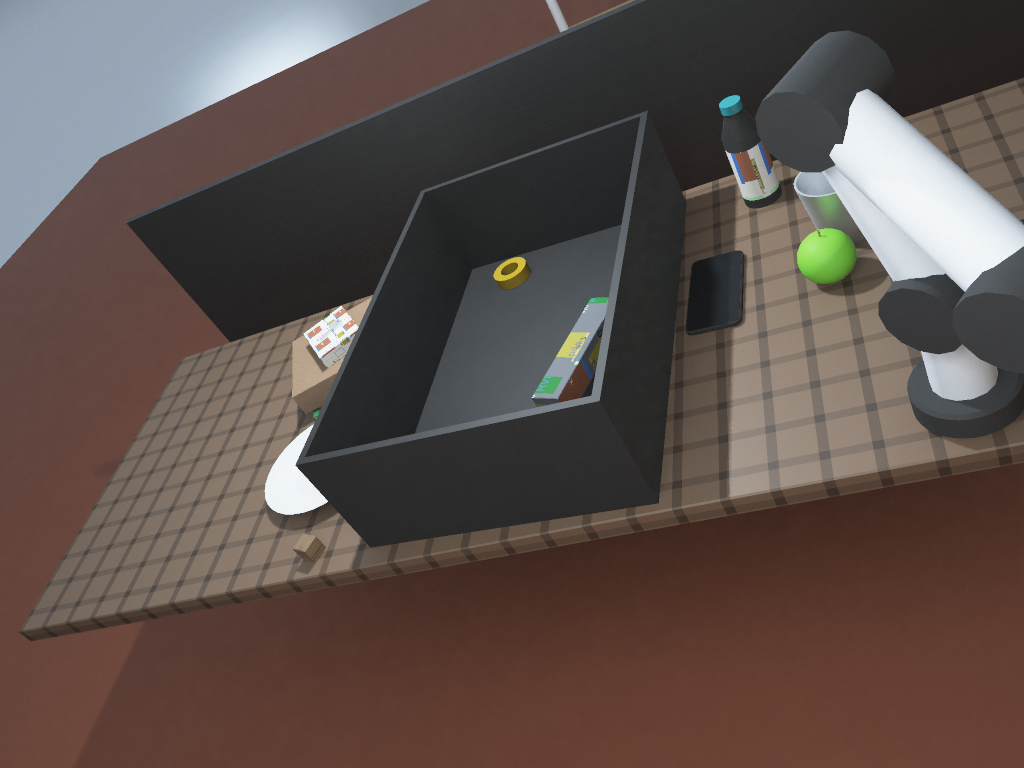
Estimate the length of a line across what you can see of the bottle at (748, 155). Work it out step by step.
Real size ≈ 16.9 cm
Opposite edges: (727, 97), (767, 205)
Size in the image = √((767 − 727)² + (205 − 97)²) = 115 px
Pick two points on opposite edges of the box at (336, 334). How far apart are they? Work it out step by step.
Real size ≈ 7.8 cm
Opposite edges: (315, 351), (353, 322)
Size in the image = √((353 − 315)² + (351 − 322)²) = 48 px
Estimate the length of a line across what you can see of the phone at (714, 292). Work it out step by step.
Real size ≈ 7.5 cm
Opposite edges: (689, 292), (742, 293)
Size in the image = √((742 − 689)² + (293 − 292)²) = 53 px
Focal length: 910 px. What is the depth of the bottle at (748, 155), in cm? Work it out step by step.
Distance = focal length × real size / size in the image = 910 × 16.9 / 115 = 133.7 cm
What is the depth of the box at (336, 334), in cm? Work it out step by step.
Distance = focal length × real size / size in the image = 910 × 7.8 / 48 = 147.9 cm
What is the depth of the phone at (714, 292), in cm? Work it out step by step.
Distance = focal length × real size / size in the image = 910 × 7.5 / 53 = 128.8 cm
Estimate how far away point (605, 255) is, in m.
1.434
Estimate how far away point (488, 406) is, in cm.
129.4
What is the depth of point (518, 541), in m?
1.091
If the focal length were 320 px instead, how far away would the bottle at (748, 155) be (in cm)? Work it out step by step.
Distance = focal length × real size / size in the image = 320 × 16.9 / 115 = 47.0 cm
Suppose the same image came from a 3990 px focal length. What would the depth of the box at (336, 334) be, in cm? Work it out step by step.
Distance = focal length × real size / size in the image = 3990 × 7.8 / 48 = 648.4 cm
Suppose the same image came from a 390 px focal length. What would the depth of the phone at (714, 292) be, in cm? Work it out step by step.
Distance = focal length × real size / size in the image = 390 × 7.5 / 53 = 55.2 cm
